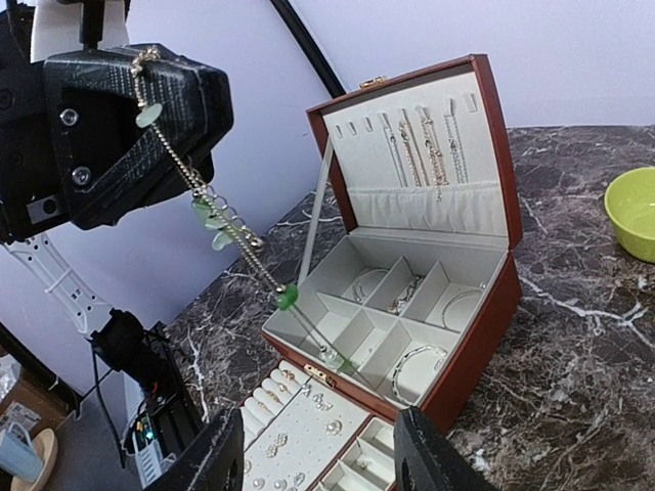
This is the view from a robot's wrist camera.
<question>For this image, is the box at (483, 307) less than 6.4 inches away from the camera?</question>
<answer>no</answer>
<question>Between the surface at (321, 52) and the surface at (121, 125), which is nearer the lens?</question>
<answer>the surface at (121, 125)</answer>
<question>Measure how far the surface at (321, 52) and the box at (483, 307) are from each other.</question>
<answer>~32.1 inches</answer>
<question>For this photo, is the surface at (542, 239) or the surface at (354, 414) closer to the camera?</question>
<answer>the surface at (354, 414)</answer>
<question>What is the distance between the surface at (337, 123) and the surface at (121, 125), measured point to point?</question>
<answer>~12.9 inches</answer>
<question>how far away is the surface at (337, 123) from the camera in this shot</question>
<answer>~15.9 inches</answer>
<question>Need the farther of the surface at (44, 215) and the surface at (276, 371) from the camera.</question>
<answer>the surface at (276, 371)</answer>
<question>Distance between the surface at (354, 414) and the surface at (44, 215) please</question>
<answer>~10.9 inches</answer>
